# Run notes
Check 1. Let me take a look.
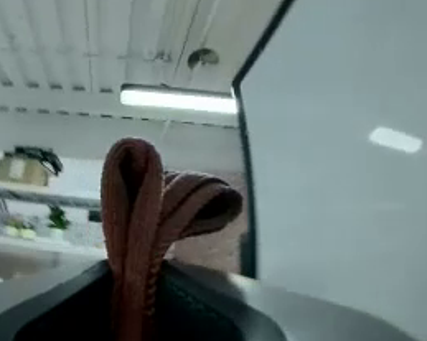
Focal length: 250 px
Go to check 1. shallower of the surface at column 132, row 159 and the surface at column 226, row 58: The surface at column 132, row 159
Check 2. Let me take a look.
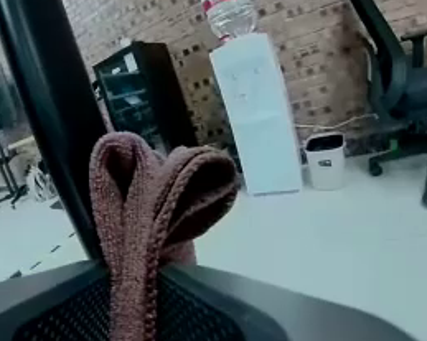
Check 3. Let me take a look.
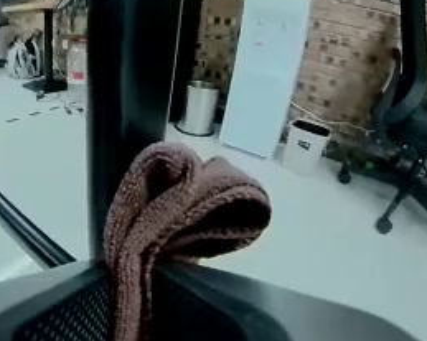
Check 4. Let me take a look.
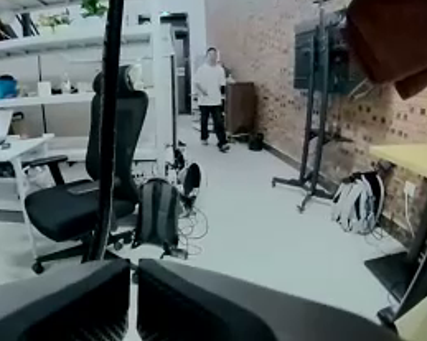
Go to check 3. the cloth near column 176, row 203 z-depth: 0.101 meters
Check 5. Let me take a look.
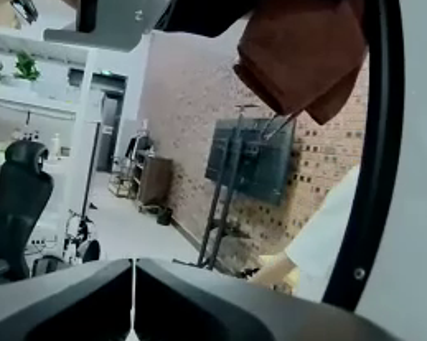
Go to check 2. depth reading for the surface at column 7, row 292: 0.060 meters
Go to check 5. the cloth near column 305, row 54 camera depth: 0.139 meters
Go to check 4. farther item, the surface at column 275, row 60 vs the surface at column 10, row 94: The surface at column 275, row 60
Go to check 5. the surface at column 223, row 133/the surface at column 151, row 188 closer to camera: The surface at column 223, row 133
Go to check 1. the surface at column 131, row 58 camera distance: 1.834 meters
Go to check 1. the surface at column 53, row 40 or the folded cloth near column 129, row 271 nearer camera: The folded cloth near column 129, row 271
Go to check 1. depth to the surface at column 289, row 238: 0.355 meters
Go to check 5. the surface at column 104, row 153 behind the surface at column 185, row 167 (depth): 0.991 meters
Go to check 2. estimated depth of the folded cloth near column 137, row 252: 0.098 meters
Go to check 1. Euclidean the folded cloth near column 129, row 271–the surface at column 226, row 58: 2.095 meters
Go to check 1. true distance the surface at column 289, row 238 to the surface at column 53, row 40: 2.054 meters
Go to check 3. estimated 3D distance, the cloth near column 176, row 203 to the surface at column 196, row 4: 1.589 meters
